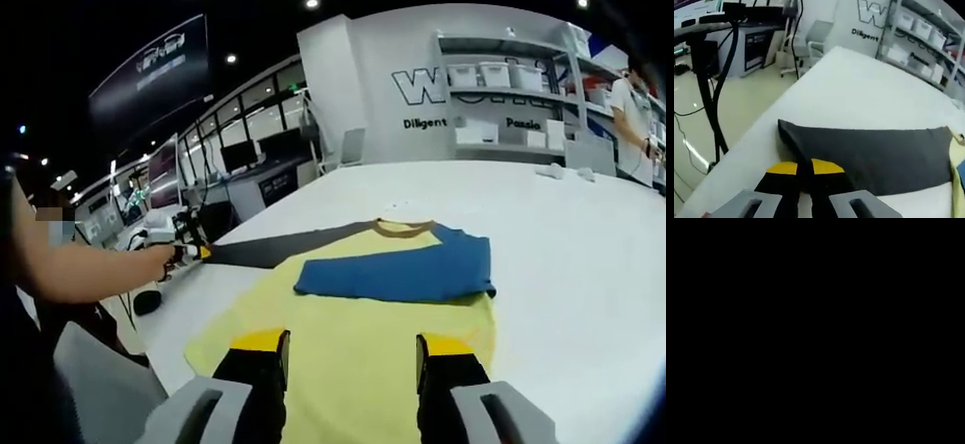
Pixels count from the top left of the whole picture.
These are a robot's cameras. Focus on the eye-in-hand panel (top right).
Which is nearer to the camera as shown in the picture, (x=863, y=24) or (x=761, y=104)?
(x=761, y=104)

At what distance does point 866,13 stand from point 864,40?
0.53 metres

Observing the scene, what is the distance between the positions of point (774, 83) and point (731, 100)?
0.69 meters

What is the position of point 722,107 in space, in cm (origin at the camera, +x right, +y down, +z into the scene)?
(-105.0, 0.2, 118.3)

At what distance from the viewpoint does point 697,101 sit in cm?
117.6

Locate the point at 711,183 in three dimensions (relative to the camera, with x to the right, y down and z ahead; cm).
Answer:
(-10.1, 7.7, 8.2)

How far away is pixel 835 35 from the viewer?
2236mm

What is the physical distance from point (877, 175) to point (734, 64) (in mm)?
2003

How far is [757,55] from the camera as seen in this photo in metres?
1.73

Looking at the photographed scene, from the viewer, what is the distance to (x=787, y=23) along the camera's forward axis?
6.270 ft

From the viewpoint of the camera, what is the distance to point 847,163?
14.3 cm

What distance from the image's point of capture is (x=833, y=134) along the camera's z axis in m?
0.18

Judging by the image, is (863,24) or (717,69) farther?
(863,24)

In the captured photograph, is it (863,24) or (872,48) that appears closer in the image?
(863,24)

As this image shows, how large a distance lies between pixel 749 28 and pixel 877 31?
2150 millimetres

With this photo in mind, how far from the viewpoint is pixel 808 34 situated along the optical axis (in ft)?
6.30

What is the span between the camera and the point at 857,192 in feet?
0.20

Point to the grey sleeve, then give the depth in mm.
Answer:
(873,153), 164 mm
